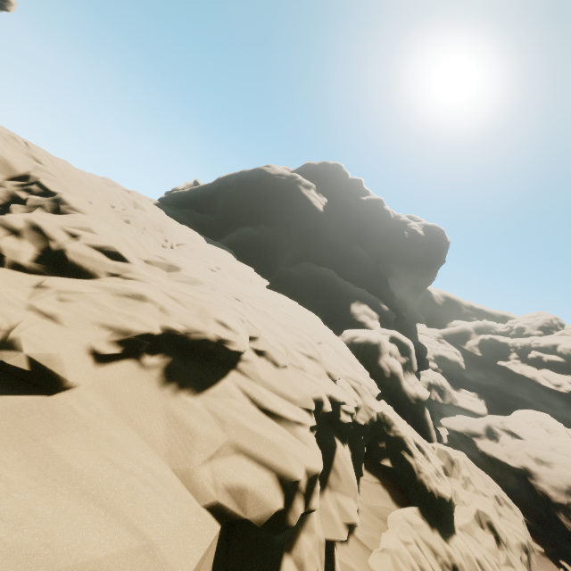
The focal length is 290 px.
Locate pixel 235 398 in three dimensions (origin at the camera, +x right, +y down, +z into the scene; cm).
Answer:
(-131, 293, 741)

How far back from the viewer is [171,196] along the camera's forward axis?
4575cm

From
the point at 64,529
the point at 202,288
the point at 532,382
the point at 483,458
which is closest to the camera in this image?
the point at 64,529

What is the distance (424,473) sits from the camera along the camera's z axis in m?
14.3

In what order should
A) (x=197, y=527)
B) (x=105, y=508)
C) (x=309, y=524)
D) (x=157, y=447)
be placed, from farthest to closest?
(x=309, y=524) > (x=157, y=447) > (x=197, y=527) > (x=105, y=508)

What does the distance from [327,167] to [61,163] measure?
159 feet

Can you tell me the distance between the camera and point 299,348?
440 inches

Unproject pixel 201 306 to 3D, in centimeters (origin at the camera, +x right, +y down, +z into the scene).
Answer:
(-274, 68, 928)

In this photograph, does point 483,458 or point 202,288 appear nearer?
point 202,288

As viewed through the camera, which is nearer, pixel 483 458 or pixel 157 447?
pixel 157 447

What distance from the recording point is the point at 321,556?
765 centimetres

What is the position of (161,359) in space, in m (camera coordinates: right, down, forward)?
(-3.07, 1.84, 7.04)

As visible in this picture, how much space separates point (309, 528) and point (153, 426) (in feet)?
17.8

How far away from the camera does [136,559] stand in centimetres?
394

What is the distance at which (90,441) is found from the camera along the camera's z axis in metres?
4.89

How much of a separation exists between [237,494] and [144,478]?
1797 mm

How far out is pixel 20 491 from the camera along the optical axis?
12.7 feet

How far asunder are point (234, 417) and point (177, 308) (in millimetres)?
3667

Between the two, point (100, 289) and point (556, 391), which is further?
point (556, 391)

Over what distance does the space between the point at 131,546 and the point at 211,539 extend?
1378 millimetres

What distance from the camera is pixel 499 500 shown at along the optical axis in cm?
1798

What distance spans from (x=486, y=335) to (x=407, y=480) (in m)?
62.4

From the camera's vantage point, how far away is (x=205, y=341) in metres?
7.85
